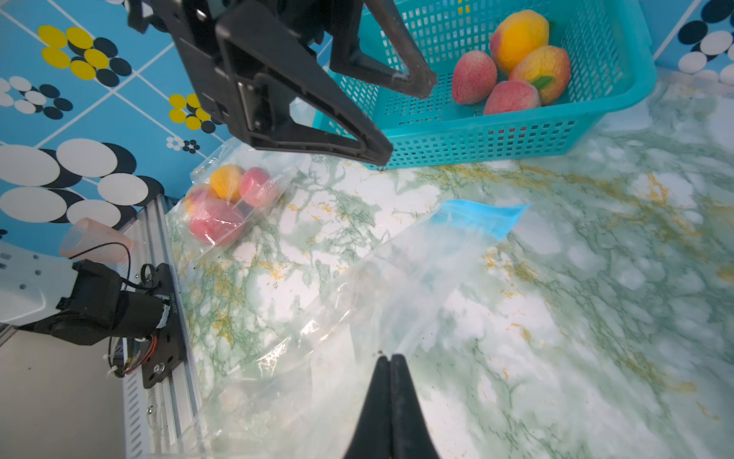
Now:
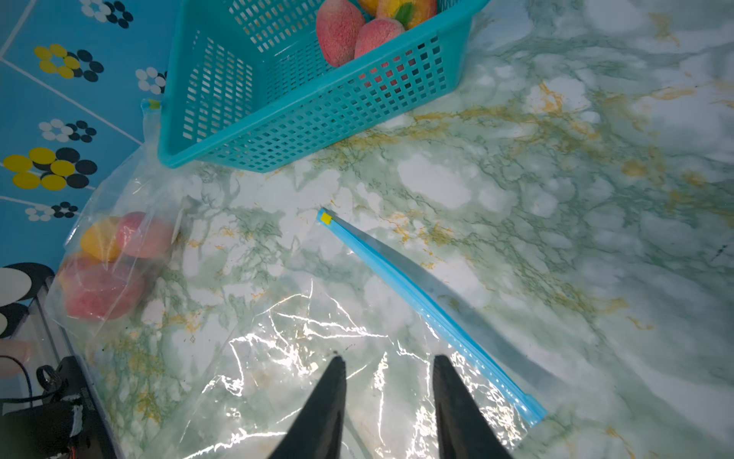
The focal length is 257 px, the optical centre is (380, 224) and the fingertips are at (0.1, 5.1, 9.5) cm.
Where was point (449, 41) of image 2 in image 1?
[583, 120]
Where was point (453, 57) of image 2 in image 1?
[578, 132]
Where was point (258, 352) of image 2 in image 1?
[335, 316]
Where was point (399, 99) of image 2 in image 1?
[516, 148]
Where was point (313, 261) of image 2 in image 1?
[399, 257]
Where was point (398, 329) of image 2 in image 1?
[467, 339]
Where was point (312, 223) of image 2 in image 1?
[404, 224]
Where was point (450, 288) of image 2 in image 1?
[524, 320]
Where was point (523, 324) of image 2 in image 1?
[589, 374]
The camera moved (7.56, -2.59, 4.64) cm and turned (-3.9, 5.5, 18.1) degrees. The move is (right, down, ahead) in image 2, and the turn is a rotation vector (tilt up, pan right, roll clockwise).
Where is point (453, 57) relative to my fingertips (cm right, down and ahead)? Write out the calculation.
Same point in image 1: (578, 132)
Lens distortion: small
Corrected for the turn = (578, 132) rotated by (3.9, -5.5, -18.1) degrees = (509, 66)
Shift in x = 509 − 453 = 56 px
Pixels from centre = 509 − 380 = 129 px
Depth = (focal length × move right − pixels from centre × move ahead) / shift = (257 × 7.56 − 129 × 4.64) / 56 = (1942.92 − 598.56) / 56 = 1344.36 / 56 = 24.0 cm
Right of the camera ≈ 6.7 cm
Down from the camera ≈ -14.6 cm
From the fingertips = (right, down, depth) − fingertips = (6.7, -14.6, 24.0) − (0.1, 5.1, 9.5) = (6.6, -19.7, 14.5) cm
Would closing now pinch that exact spot? no
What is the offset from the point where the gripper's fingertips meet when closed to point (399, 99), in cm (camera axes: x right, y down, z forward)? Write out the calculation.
Same point in image 1: (516, 148)
Lens distortion: small
Corrected for the turn = (516, 148) rotated by (3.9, -5.5, -18.1) degrees = (457, 98)
Shift in x = 457 − 399 = 58 px
Pixels from centre = 457 − 380 = 77 px
Depth = (focal length × move right − pixels from centre × move ahead) / shift = (257 × 7.56 − 77 × 4.64) / 58 = (1942.92 − 357.28) / 58 = 1585.64 / 58 = 27.3 cm
Right of the camera ≈ 1.9 cm
Down from the camera ≈ -12.4 cm
From the fingertips = (right, down, depth) − fingertips = (1.9, -12.4, 27.3) − (0.1, 5.1, 9.5) = (1.8, -17.5, 17.8) cm
Would closing now pinch that exact spot? no
